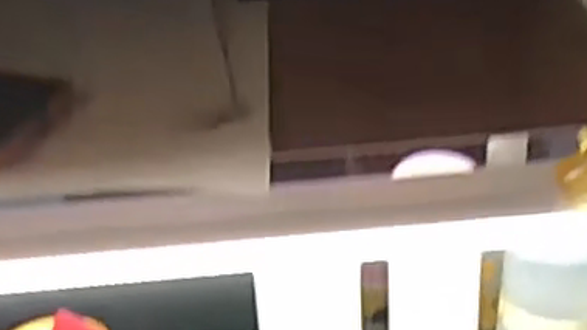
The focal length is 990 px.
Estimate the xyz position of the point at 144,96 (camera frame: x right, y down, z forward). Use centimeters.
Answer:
(-7.3, -3.3, 48.5)

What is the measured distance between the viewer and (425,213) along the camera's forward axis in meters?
0.483

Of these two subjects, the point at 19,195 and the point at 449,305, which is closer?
the point at 19,195

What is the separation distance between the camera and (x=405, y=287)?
73.7 cm

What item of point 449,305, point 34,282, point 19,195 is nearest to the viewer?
point 19,195

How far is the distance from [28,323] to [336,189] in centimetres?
36.9

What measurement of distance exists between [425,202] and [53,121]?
0.182 metres

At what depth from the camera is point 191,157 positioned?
1.468ft

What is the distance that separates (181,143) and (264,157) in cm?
4.0

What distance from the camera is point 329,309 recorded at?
0.708 metres

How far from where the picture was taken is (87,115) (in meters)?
0.469

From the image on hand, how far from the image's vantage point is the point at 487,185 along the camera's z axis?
1.577 feet

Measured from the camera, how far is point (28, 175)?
0.443 m

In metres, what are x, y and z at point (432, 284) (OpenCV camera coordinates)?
(0.103, 0.088, 0.736)

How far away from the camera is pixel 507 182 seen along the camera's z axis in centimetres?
48.1

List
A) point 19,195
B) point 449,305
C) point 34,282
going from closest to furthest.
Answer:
point 19,195 < point 34,282 < point 449,305

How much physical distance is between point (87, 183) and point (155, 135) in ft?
0.132

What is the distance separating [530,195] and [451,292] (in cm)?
27.1

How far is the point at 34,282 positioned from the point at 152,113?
210 millimetres

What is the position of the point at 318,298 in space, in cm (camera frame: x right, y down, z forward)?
(1.7, 9.5, 70.3)

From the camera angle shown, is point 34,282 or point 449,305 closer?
point 34,282

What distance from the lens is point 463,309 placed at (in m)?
0.743

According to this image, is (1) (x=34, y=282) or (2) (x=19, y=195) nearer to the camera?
(2) (x=19, y=195)
